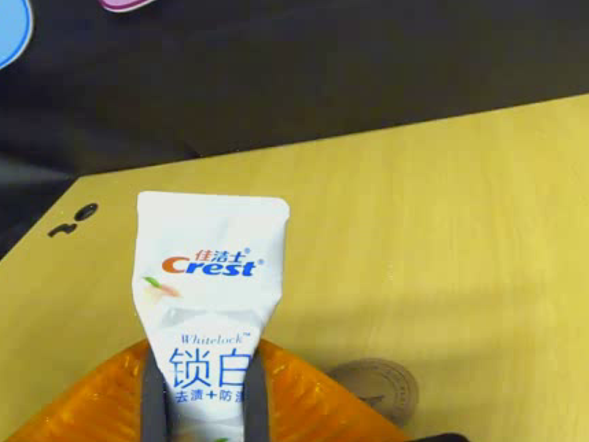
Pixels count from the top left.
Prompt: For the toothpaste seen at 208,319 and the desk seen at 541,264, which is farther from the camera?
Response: the desk

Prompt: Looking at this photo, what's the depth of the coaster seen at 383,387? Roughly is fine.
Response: 323 mm

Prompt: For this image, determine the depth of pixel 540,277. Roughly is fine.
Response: 342 mm

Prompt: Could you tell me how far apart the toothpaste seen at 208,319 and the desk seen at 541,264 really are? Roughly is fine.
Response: 336 mm

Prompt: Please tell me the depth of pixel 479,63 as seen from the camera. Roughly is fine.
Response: 475 mm

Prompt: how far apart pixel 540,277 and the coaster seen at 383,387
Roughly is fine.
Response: 165 mm

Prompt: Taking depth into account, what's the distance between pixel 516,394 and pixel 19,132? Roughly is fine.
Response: 853 mm

